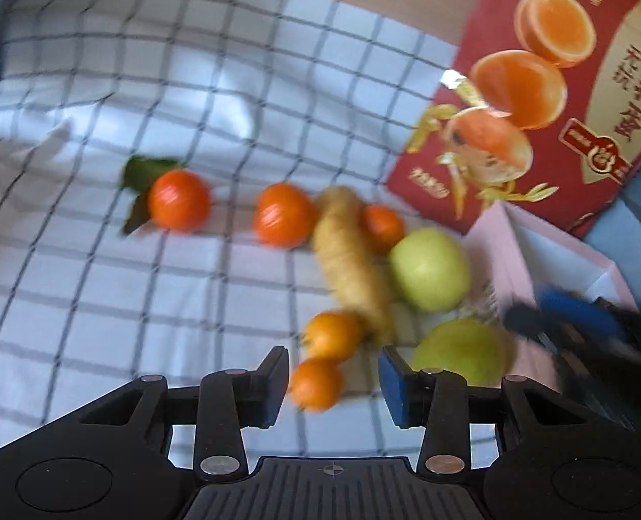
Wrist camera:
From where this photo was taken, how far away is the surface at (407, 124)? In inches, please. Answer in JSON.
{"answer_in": 15.6}

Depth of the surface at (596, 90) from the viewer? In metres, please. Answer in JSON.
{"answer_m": 0.255}

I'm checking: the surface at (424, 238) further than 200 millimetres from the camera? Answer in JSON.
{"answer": true}

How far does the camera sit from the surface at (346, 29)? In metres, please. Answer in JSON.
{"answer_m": 0.321}

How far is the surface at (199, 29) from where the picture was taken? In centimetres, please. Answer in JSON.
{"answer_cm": 30.2}

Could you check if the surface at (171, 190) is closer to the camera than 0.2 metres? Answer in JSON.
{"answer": false}

